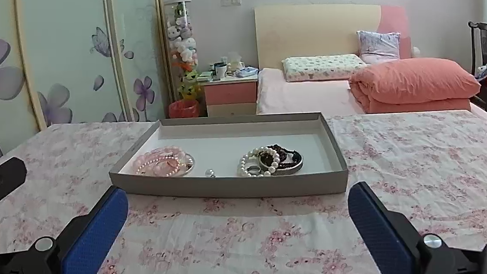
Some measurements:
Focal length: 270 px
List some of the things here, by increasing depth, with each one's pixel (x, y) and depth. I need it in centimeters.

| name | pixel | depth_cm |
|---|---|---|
| gray rectangular tray | [303, 183] | 31.4 |
| red folded quilt | [418, 84] | 112.1 |
| pillow | [342, 66] | 193.8 |
| pillow | [375, 48] | 210.7 |
| pink nightstand | [232, 96] | 224.9 |
| red trash bin | [184, 108] | 225.4 |

